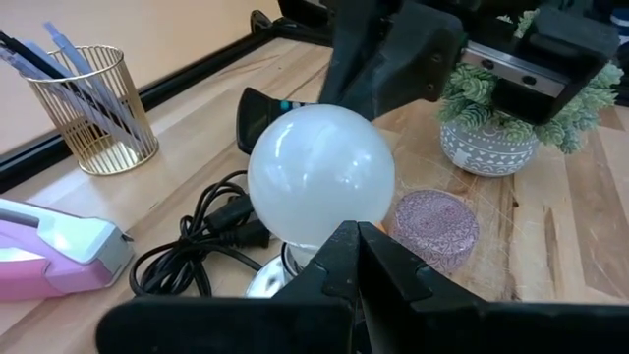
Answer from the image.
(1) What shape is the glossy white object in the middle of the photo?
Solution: It is round, like a ball or globe.
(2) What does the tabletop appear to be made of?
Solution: Light-coloured wood
(3) Camera distance of the point at (221, 74)?
Solution: 0.487 m
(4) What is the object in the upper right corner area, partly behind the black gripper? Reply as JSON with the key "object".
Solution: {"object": "potted plant"}
